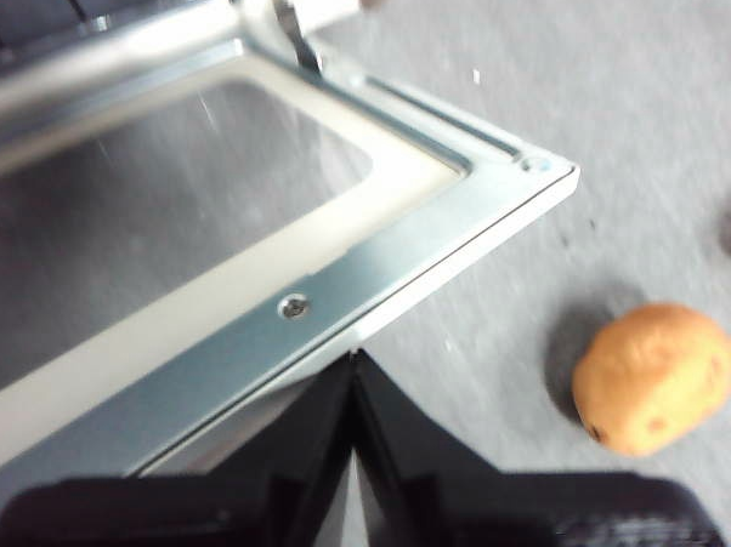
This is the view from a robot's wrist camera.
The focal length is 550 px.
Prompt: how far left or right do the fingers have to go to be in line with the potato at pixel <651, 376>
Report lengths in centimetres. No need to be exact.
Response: 14 to the right

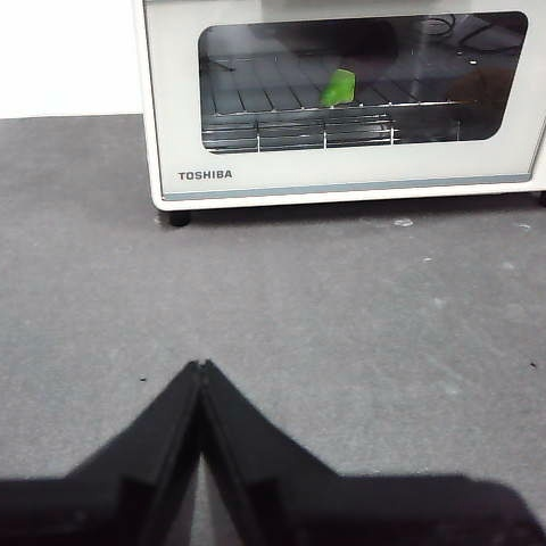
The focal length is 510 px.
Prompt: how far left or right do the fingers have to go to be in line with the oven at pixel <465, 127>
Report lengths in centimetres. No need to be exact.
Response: 20 to the right

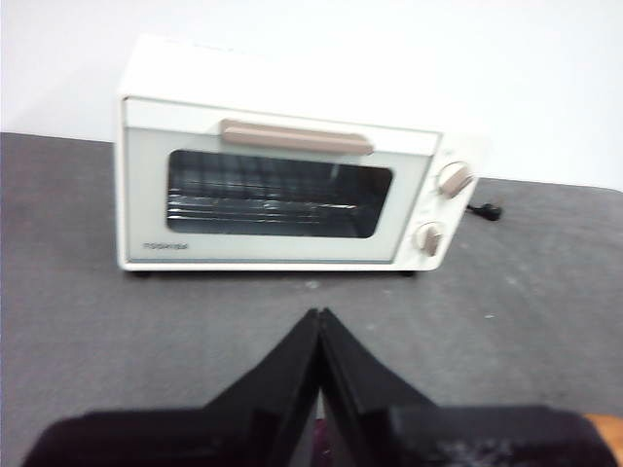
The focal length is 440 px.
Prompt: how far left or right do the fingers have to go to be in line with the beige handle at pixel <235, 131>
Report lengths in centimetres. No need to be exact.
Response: 7 to the left

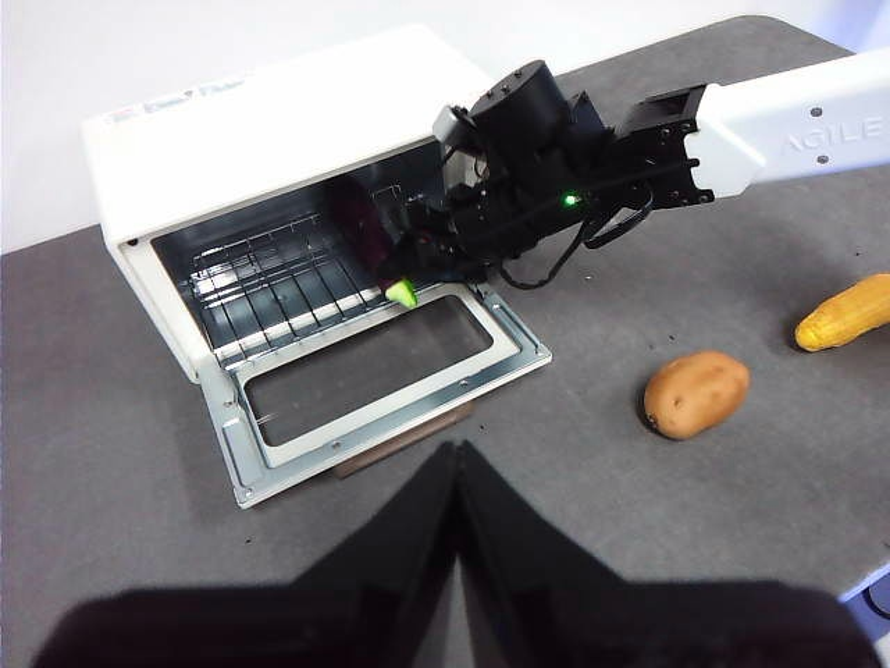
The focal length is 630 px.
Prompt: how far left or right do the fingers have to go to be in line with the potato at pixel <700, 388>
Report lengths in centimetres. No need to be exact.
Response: 20 to the right

